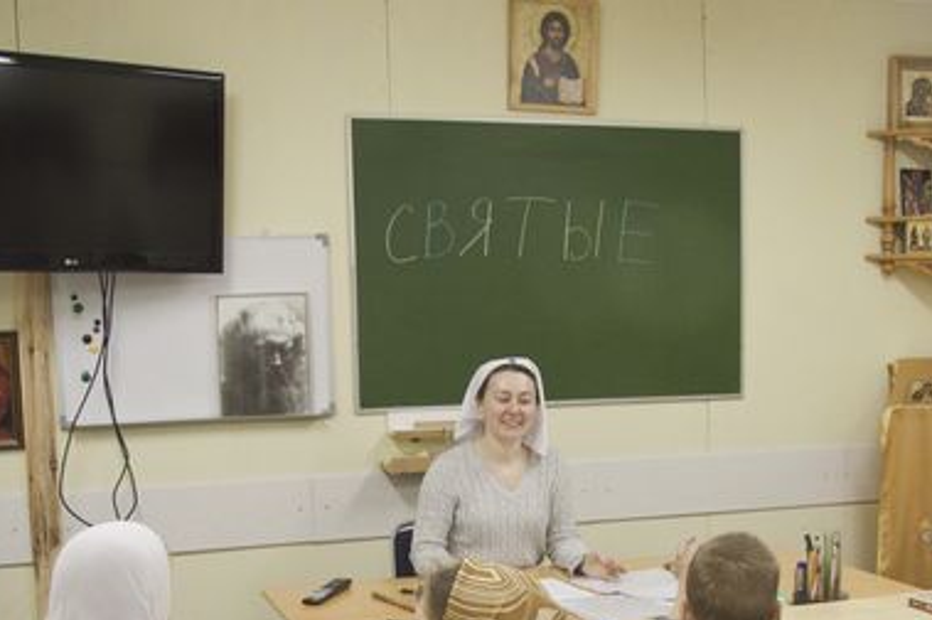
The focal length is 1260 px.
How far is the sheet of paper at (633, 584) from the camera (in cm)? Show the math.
Edges: (574, 583), (678, 583)
Actual span ≈ 29.6 cm
Apparent span = 678 - 574 = 104 px
Depth = focal length × actual span / apparent span = 1260 × 29.6 / 104 = 358.6 cm
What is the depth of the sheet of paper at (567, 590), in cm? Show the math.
Edges: (541, 579), (588, 600)
Actual span ≈ 14.2 cm
Apparent span = √((588 - 541)² + (600 - 579)²) = 51 px
Depth = focal length × actual span / apparent span = 1260 × 14.2 / 51 = 350.8 cm
